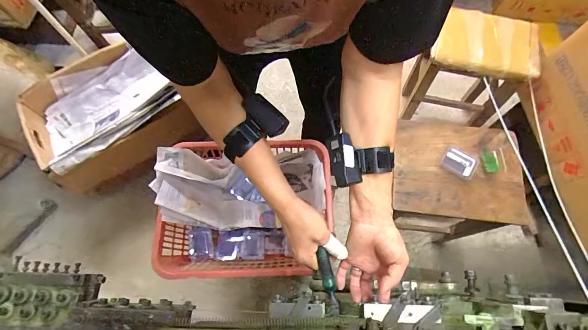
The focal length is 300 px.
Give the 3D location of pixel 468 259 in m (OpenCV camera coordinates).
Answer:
(0.686, 0.372, 1.198)

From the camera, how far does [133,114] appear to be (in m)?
1.01

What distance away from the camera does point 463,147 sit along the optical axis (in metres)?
0.80

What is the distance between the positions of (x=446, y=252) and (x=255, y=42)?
3.681 feet

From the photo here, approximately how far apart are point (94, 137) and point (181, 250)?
0.49m

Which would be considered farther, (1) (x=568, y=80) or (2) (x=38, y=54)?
(2) (x=38, y=54)

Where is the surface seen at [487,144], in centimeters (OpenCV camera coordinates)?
(51.2, -5.4, 80.6)

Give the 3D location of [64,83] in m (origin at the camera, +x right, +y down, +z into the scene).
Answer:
(-0.923, -0.330, 1.223)

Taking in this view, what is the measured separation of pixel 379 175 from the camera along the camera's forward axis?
41.8 cm

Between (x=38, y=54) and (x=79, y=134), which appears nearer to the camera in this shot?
(x=79, y=134)

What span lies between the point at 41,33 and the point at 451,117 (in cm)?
190.0

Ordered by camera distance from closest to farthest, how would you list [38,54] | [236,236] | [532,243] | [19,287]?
[19,287]
[236,236]
[532,243]
[38,54]

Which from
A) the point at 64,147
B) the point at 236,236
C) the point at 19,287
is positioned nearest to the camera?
the point at 19,287

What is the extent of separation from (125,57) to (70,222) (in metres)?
0.78

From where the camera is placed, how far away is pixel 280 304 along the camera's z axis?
0.44m

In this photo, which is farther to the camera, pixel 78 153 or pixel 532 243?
pixel 532 243

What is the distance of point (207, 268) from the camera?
842mm

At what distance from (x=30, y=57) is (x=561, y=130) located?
226.4 cm

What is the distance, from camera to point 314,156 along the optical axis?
92.2 cm

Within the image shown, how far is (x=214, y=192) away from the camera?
101.5 centimetres

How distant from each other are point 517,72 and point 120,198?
4.920 ft

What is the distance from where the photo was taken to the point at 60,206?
138.7 cm

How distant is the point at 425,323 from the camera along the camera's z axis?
1.369 ft
